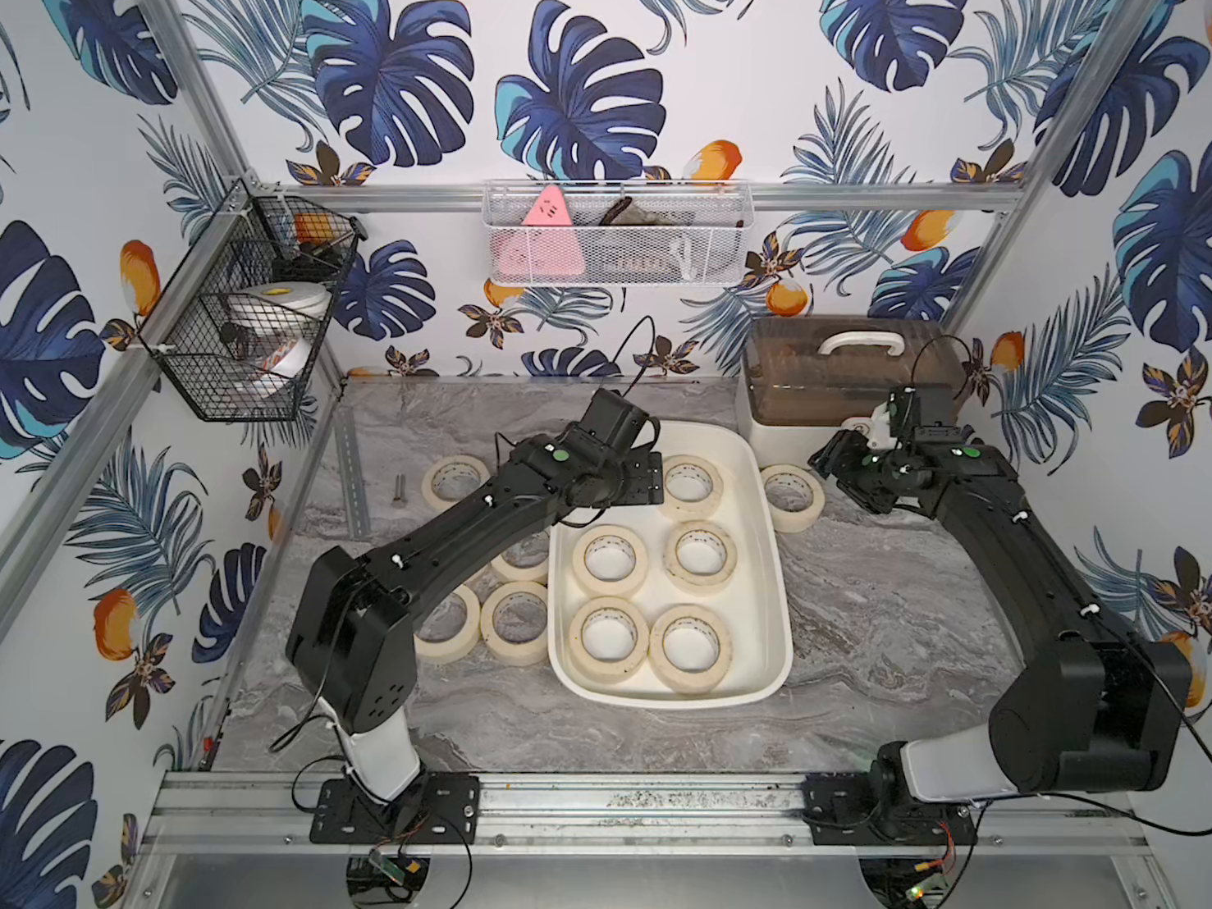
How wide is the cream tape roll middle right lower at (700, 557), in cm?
11.1
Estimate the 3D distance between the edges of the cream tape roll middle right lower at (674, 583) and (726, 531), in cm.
12.0
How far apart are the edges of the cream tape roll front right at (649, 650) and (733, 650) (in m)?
0.12
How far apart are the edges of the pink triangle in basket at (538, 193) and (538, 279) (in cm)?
12.4
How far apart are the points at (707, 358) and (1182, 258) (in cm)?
68.9
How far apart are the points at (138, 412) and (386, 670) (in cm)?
47.0
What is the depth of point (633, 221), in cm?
94.4
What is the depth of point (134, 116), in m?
0.74
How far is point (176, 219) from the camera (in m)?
0.81
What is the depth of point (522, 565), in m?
0.96
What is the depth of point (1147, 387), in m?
0.75
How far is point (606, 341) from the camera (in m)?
1.19
